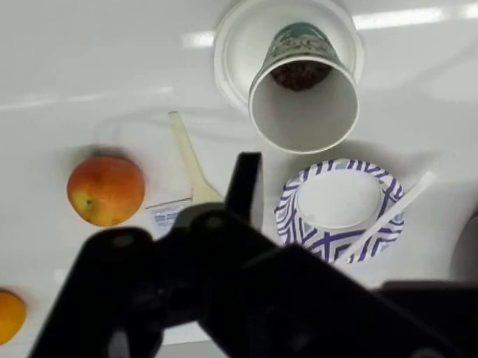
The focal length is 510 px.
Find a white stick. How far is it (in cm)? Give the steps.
Location: (427, 179)
Edges: (344, 258), (433, 173)
Apparent size = sqrt((433 - 344)^2 + (258 - 173)^2) = 123 px
True size: about 14.4 cm
Distance = focal length * true size / apparent size = 510 * 14.4 / 123 = 59.7 cm
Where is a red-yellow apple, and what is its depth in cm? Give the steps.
Location: (104, 186)
Edges: (67, 191), (144, 191)
Apparent size = 144 - 67 = 77 px
True size: about 7.7 cm
Distance = focal length * true size / apparent size = 510 * 7.7 / 77 = 51.0 cm
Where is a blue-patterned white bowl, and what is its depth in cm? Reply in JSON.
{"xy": [325, 240], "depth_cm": 61.6}
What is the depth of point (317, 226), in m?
0.62
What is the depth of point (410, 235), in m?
0.64
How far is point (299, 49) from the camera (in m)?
0.41
